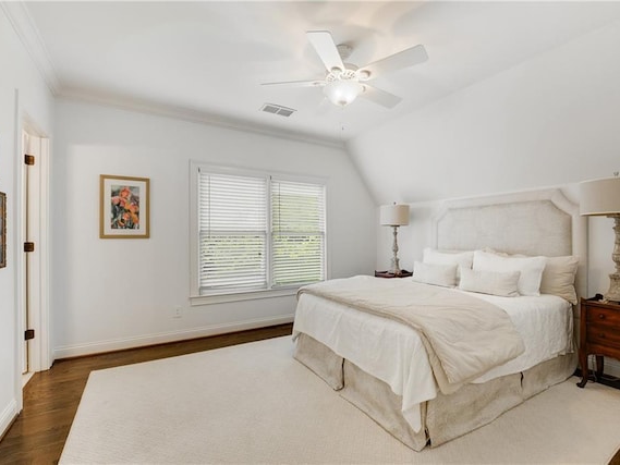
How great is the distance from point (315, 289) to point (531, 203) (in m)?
2.49

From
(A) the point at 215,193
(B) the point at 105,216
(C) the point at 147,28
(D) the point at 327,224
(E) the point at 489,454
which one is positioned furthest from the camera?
(D) the point at 327,224

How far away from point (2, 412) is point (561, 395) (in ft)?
13.1

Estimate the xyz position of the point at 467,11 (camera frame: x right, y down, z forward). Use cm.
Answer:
(104, -146, 211)

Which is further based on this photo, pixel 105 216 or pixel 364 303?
pixel 105 216

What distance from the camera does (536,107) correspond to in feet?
9.63

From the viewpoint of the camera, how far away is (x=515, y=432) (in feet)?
6.69

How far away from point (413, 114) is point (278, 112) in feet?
5.36

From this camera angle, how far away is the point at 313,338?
3.03m

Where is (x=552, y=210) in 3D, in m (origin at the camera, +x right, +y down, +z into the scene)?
(2.46, -0.22, 3.26)

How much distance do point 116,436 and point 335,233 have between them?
3.74 meters

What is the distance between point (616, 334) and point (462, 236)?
5.99 ft

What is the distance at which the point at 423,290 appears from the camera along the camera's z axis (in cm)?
290

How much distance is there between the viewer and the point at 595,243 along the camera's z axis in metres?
3.00

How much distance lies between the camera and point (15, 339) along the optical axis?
2.25 m

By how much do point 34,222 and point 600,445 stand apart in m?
4.70

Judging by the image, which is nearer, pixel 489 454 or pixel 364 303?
pixel 489 454

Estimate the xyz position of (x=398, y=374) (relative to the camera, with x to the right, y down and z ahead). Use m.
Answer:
(0.55, 0.87, 1.98)

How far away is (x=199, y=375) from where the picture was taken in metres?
2.93

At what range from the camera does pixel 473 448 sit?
1893mm

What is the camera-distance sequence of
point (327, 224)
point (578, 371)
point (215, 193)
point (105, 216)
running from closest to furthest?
point (578, 371) → point (105, 216) → point (215, 193) → point (327, 224)

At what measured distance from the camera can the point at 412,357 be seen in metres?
1.91

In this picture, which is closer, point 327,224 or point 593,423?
point 593,423
